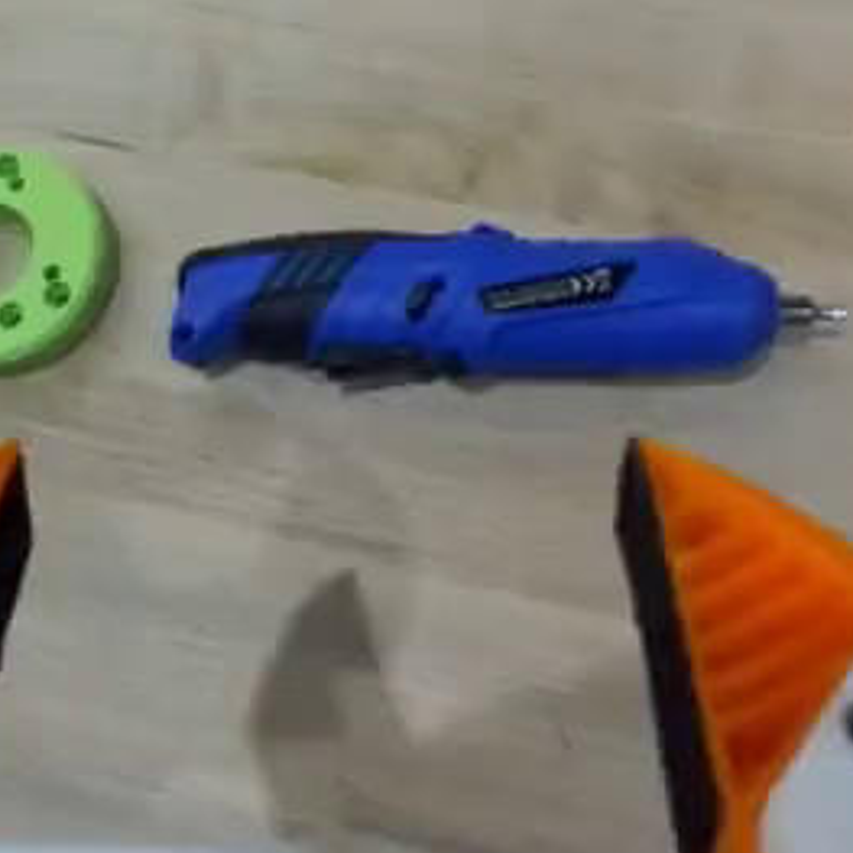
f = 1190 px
how long is the thing, the blue screwdriver at pixel [374, 306]
The longest side of the blue screwdriver at pixel [374, 306] is approximately 0.222 metres.
